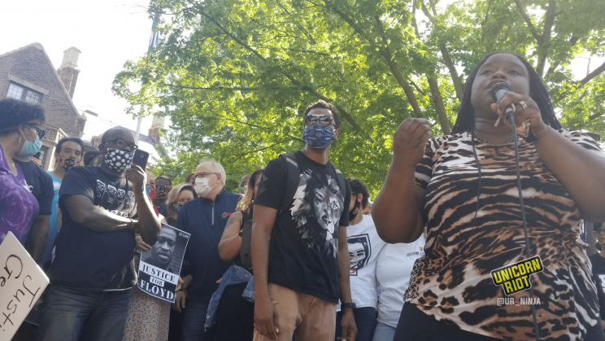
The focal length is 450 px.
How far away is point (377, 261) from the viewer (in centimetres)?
451

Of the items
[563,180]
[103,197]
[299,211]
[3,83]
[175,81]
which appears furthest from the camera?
[3,83]

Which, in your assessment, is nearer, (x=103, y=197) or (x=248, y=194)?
(x=103, y=197)

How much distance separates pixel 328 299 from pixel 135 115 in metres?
14.2

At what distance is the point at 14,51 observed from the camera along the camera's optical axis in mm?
26703

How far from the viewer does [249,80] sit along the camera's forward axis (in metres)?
11.1

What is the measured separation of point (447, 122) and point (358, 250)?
255 inches

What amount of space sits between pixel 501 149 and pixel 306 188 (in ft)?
5.18

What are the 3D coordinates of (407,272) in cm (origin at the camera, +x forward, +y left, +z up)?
(430, -102, -98)

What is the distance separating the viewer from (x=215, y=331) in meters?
3.89

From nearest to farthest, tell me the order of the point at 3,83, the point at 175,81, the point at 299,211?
the point at 299,211 → the point at 175,81 → the point at 3,83

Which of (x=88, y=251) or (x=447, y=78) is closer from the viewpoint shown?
(x=88, y=251)

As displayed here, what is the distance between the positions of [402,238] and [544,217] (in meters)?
0.52

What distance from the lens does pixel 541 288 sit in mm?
1426

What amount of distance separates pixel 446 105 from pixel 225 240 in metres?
11.2

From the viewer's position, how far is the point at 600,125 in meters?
11.2

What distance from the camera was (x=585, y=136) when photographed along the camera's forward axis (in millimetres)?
1745

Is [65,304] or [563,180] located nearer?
[563,180]

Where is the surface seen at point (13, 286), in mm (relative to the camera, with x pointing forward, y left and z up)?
(1769, 1147, -462)

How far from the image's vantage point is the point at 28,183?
3.51 metres

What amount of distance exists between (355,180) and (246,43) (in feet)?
25.0

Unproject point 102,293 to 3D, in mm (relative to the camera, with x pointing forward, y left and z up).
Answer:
(3486, 1568, -961)

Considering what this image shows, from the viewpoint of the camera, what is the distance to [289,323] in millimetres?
2777
